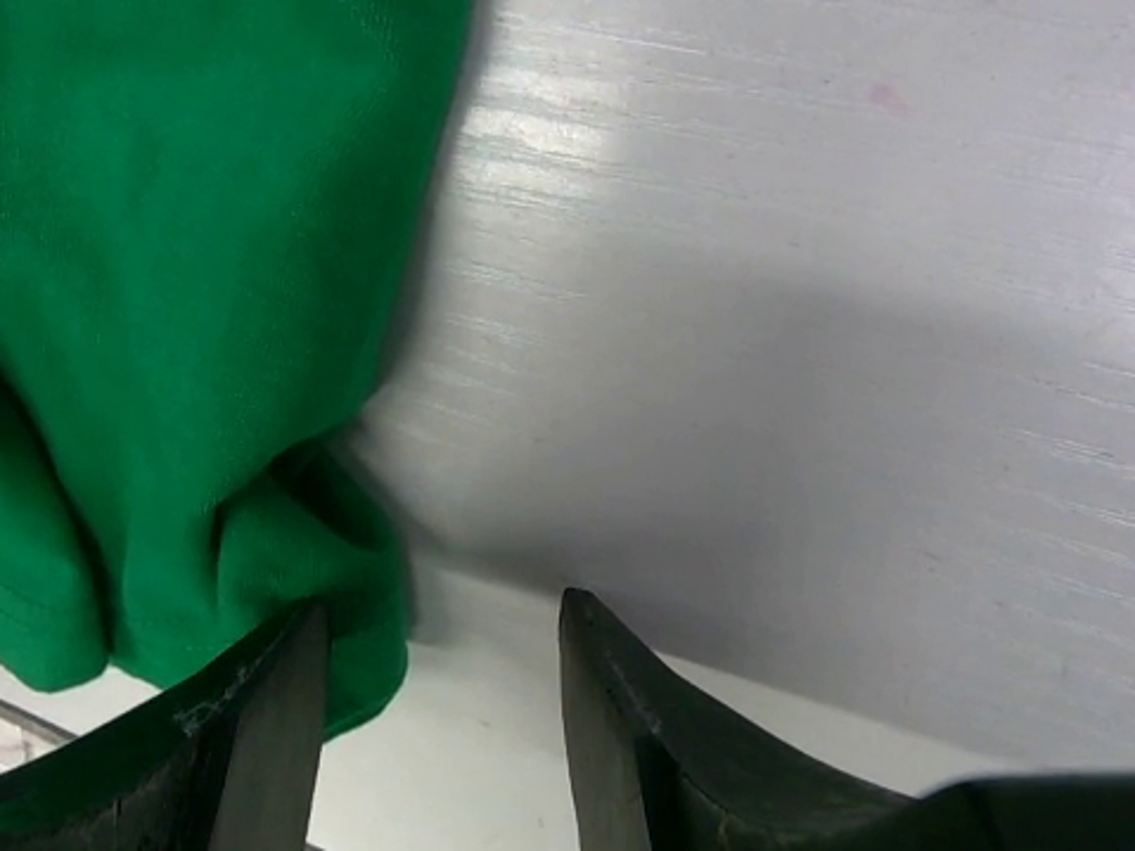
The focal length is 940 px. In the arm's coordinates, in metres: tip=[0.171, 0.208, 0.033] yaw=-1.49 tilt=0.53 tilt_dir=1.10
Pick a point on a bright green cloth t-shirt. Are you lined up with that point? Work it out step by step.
Bright green cloth t-shirt: at (74, 183)
Spot straight below the gripper: (470, 579)
Offset right in the image ≈ -0.054 m
Offset up in the image ≈ 0.063 m
Image right, in the arm's axes = (cos(yaw), sin(yaw)) = (cos(-1.49), sin(-1.49)) = (0.081, -0.997)
Image up, in the arm's axes = (-sin(yaw), cos(yaw)) = (0.997, 0.081)
Move = offset right · image right + offset up · image up = -0.054 · (0.081, -0.997) + 0.063 · (0.997, 0.081) = (0.058, 0.059) m
Goal = tip + move = (0.171, 0.208) + (0.058, 0.059) = (0.229, 0.267) m
Distance to move = √(0.058² + 0.059²) = 0.083 m
Lined up (within 0.02 m)? 0.083 ≥ 0.02, so no
